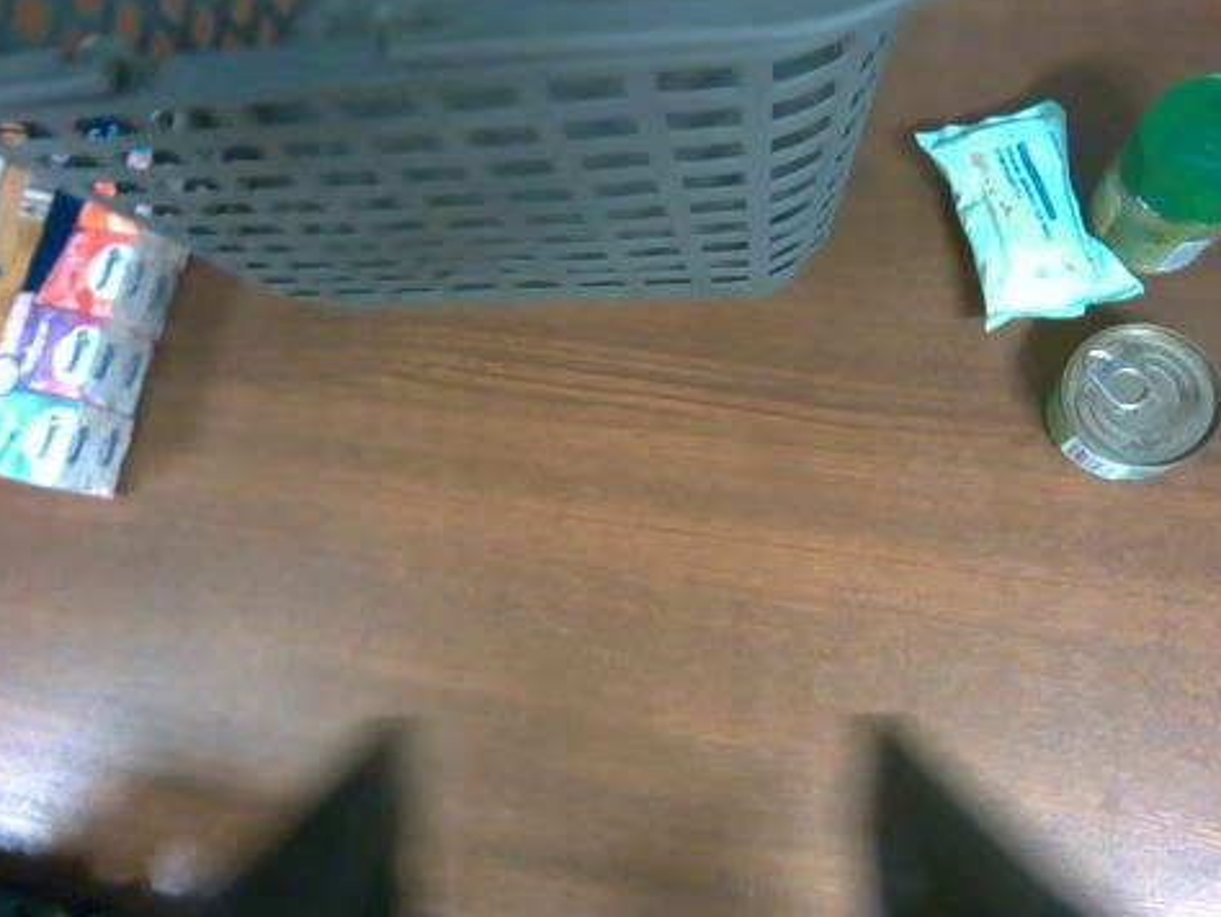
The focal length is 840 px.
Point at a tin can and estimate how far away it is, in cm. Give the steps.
Location: (1132, 405)
Endpoints: (1076, 462), (1193, 345)
Size in pixels = √((1193 − 1076)² + (462 − 345)²) = 165 px
Actual size ≈ 8.0 cm
Distance = focal length × actual size / size in pixels = 840 × 8.0 / 165 = 40.7 cm
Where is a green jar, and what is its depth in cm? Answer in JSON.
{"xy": [1206, 155], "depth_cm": 38.7}
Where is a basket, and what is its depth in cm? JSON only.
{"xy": [395, 148], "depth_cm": 30.9}
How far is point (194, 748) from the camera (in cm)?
49.1
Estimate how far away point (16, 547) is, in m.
0.544
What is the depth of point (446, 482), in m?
0.503
